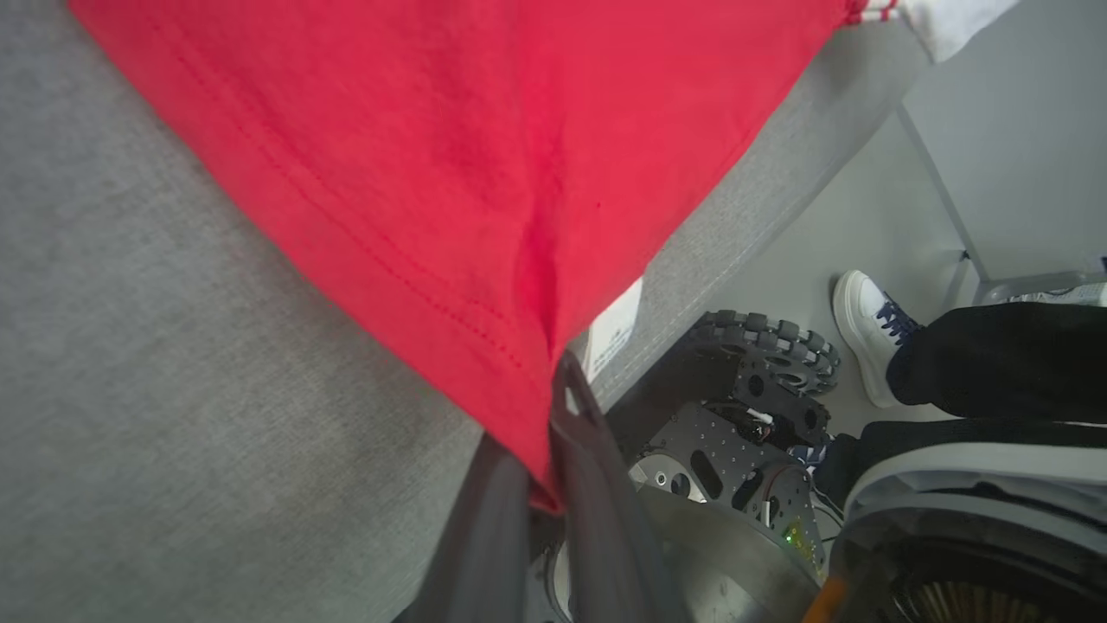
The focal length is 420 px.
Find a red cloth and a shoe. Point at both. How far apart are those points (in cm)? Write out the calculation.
Red cloth: at (367, 89), depth ≈ 11.0 cm
Shoe: at (878, 327), depth ≈ 80.1 cm
Difference in the image plane ≈ 67.9 cm
Depth difference = 80.1 − 11.0 = 69.1 cm
Straight-line distance = √(difference in the image plane² + depth difference²) = √(67.9² + 69.1²) = 96.9 cm
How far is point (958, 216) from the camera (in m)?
1.048
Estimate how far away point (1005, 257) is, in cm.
106.5
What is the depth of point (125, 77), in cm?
9.1
